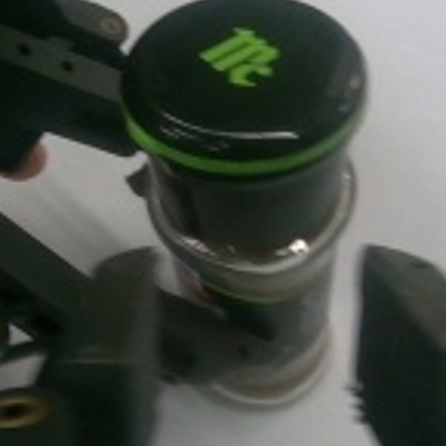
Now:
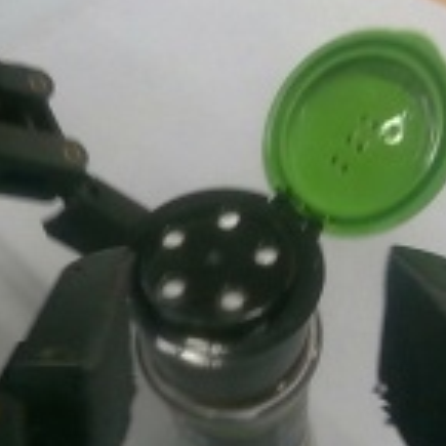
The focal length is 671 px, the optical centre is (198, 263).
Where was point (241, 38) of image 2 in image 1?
out of view
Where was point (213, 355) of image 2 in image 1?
moved
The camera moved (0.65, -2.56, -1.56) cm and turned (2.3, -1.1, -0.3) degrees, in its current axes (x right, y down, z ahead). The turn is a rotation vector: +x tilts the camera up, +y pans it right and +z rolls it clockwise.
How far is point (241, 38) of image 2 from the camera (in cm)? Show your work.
Same point in image 1: out of view, so can't triangulate
Estimated depth: about 33.2 cm
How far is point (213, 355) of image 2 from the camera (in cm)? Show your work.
Same point in image 1: it moved, so can't triangulate
Estimated depth: about 12.1 cm
